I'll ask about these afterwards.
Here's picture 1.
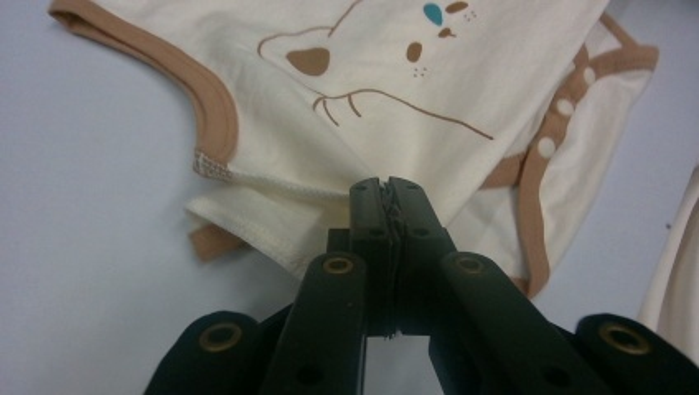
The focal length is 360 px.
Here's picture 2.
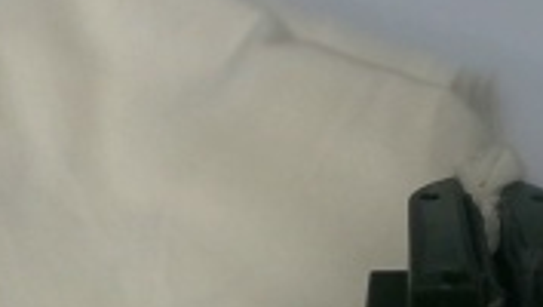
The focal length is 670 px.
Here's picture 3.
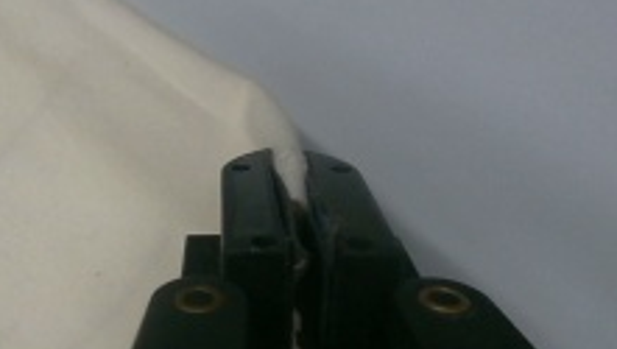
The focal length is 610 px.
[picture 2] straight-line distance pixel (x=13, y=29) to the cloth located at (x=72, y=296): 0.078 meters.
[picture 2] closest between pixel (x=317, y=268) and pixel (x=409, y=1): Pixel (x=317, y=268).
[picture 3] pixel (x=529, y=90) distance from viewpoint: 0.159 meters.
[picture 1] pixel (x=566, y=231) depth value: 0.146 meters.
